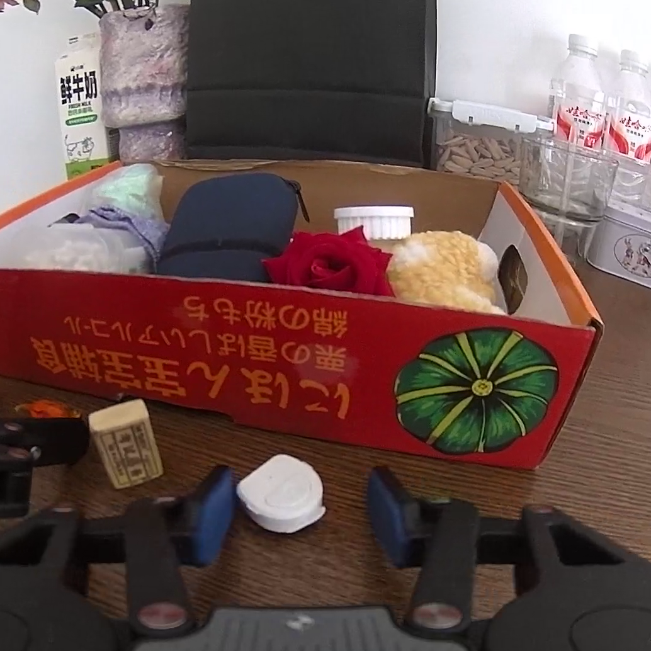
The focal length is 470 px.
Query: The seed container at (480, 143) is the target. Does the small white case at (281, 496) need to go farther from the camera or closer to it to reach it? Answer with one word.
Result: farther
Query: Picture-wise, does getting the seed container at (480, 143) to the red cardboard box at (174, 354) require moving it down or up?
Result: down
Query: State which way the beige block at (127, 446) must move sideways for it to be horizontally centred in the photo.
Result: right
